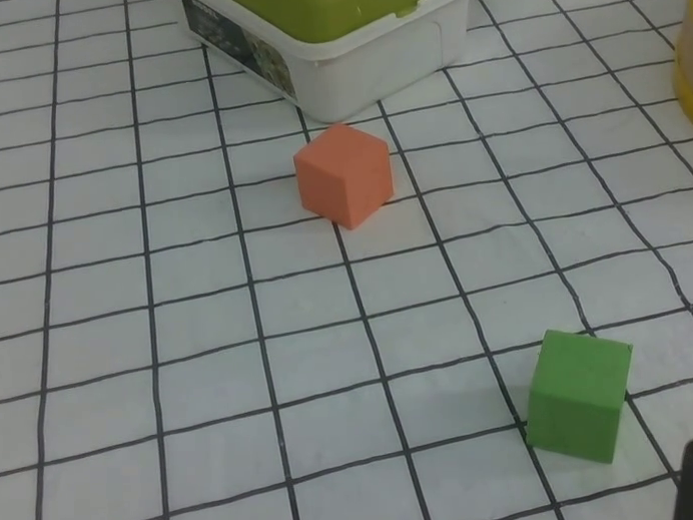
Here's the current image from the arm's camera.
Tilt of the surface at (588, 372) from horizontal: 1°
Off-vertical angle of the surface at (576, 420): 3°
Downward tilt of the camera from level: 42°
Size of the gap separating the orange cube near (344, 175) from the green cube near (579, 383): 138 mm
